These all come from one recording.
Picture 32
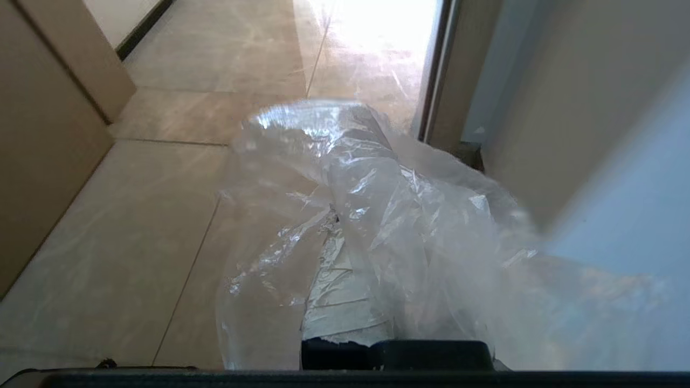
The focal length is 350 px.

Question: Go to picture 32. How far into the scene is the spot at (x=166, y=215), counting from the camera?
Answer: 91.4 centimetres.

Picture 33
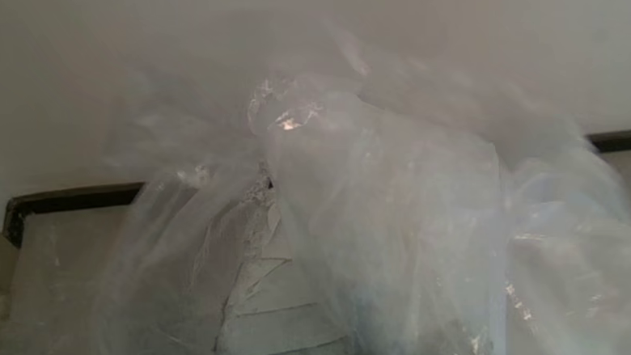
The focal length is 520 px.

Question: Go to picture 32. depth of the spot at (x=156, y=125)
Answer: 112.3 centimetres.

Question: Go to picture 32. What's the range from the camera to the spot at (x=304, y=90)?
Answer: 121.0 centimetres.

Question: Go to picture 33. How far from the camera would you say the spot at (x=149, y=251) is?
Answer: 79.1 centimetres.

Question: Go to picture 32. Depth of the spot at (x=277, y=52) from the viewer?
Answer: 136.0 centimetres.

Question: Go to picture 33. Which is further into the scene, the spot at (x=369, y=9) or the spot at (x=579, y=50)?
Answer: The spot at (x=579, y=50).

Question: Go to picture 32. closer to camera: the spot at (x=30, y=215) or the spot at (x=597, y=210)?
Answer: The spot at (x=597, y=210).

